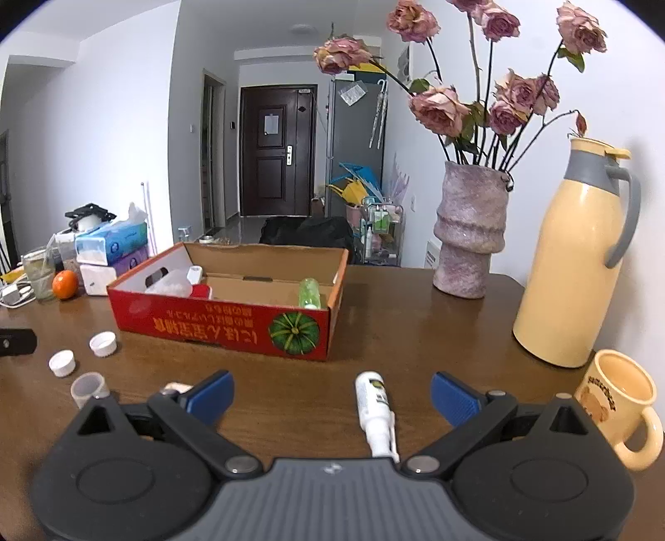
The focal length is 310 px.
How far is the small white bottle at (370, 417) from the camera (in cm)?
27.6
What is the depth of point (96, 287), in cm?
48.2
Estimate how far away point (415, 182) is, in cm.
180.2
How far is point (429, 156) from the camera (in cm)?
151.1
